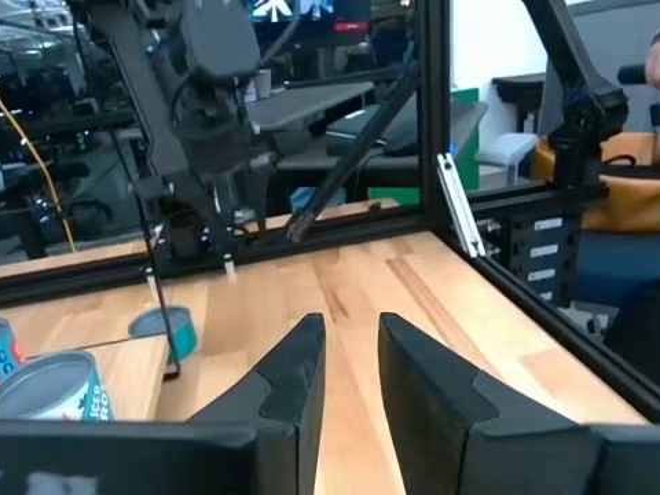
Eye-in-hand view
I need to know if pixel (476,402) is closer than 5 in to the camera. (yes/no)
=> yes
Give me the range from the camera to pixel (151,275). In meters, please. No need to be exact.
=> about 0.59 m
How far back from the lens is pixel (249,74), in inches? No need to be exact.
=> about 15 in
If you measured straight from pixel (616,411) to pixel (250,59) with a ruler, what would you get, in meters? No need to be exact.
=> about 0.40 m
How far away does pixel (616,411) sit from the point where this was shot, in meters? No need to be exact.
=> about 0.34 m
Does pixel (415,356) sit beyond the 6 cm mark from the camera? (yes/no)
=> yes
